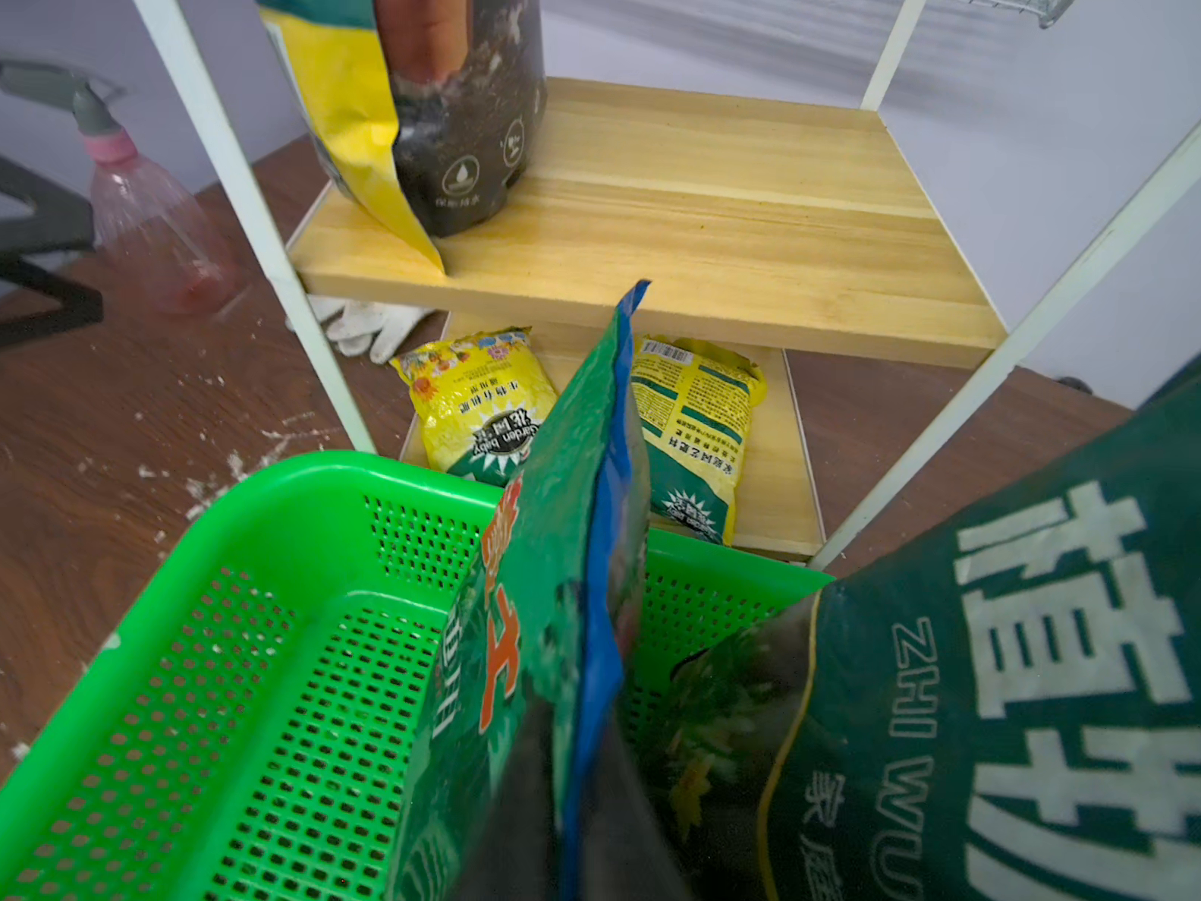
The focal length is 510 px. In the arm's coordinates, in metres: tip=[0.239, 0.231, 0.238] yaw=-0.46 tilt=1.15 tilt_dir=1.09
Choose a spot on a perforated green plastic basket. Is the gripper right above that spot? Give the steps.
Perforated green plastic basket: at (302, 470)
Going straight down, the gripper lands at: (563, 731)
Gap right in the picture ≈ -0.132 m
Gap up in the picture ≈ 0.138 m
Picture right, in the arm's axes = (cos(yaw), sin(yaw)) = (cos(-0.46), sin(-0.46)) = (0.896, -0.444)
Picture up, in the arm's axes = (-sin(yaw), cos(yaw)) = (0.444, 0.896)
Move = gap right · picture right + gap up · picture up = -0.132 · (0.896, -0.444) + 0.138 · (0.444, 0.896) = (-0.057, 0.182) m
Target = tip + move = (0.239, 0.231) + (-0.057, 0.182) = (0.182, 0.413) m
Distance to move = √((-0.057)² + 0.182²) = 0.191 m
Lined up (within 0.02 m)? 0.191 ≥ 0.02, so no
